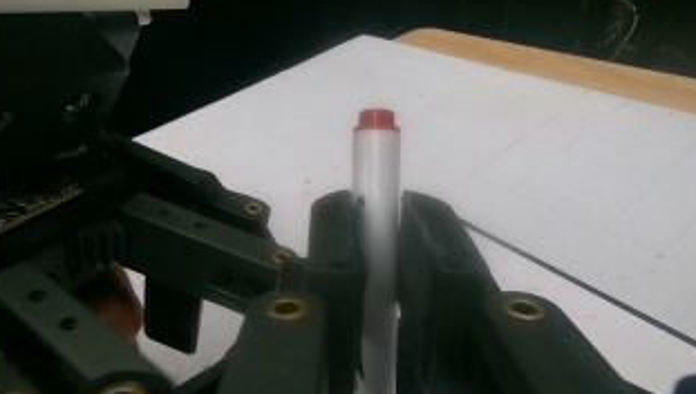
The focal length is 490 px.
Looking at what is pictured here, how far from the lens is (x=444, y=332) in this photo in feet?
0.26

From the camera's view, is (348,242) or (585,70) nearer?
(348,242)

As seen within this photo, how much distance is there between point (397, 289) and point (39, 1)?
94 millimetres

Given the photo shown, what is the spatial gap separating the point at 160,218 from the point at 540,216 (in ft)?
0.75

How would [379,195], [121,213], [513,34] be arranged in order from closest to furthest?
[379,195] → [121,213] → [513,34]

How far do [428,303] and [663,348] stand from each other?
0.579ft

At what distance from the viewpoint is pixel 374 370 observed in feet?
0.31

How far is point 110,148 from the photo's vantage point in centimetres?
12.7

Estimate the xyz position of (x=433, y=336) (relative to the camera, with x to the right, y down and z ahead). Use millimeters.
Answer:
(14, 23, 79)

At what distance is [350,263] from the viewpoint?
80 millimetres

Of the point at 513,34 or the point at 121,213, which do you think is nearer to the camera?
the point at 121,213

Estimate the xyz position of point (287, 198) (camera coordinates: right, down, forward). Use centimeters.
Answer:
(-4.2, 0.1, 33.6)

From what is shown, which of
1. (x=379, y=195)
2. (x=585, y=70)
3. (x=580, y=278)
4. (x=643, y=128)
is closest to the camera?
(x=379, y=195)

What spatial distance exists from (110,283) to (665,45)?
76.64 inches

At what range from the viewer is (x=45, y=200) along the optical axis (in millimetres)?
114

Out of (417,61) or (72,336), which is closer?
(72,336)

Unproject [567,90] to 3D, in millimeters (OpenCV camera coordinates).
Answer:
(179, -87, 404)

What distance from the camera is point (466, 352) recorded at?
0.258 ft

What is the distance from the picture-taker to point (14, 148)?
113mm

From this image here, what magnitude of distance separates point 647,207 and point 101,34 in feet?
0.93

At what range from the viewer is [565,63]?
1.562 ft

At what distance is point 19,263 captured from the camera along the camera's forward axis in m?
0.10

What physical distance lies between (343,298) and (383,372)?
0.085 ft
